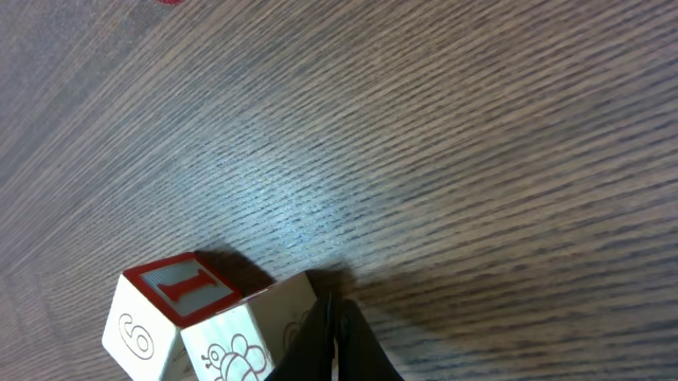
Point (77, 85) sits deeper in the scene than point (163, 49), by 3 cm.
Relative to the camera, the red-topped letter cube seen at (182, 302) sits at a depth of 11 cm.
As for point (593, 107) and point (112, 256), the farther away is point (112, 256).
